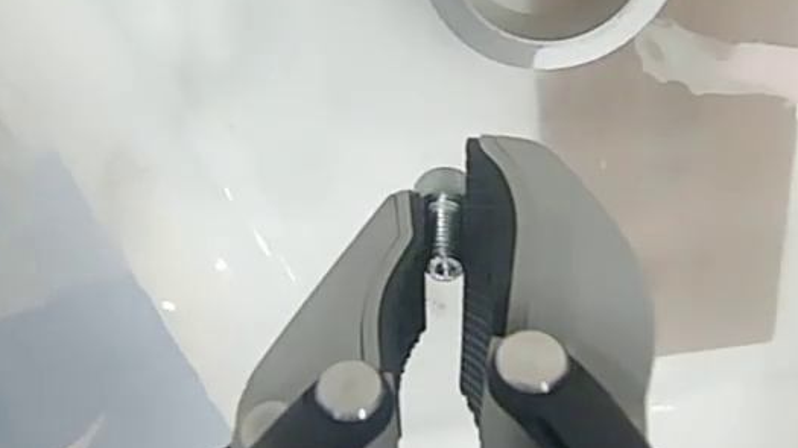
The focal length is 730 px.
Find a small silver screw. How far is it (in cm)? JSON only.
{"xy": [443, 189], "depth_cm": 12.8}
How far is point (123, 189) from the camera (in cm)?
18.0
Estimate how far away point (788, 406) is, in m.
0.237
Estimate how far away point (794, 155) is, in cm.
17.9
